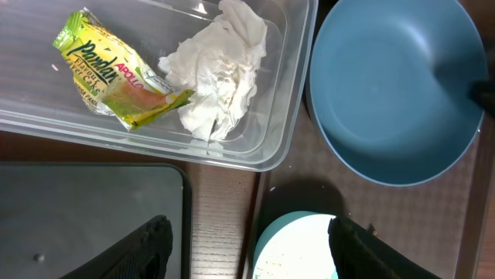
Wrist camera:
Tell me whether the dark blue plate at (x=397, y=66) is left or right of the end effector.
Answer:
right
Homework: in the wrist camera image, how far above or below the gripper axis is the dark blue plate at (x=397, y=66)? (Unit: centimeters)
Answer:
up: 2.1 cm
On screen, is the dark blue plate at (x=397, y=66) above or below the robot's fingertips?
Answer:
above
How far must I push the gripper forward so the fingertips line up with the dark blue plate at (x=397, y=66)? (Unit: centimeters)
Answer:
about 23.1 cm
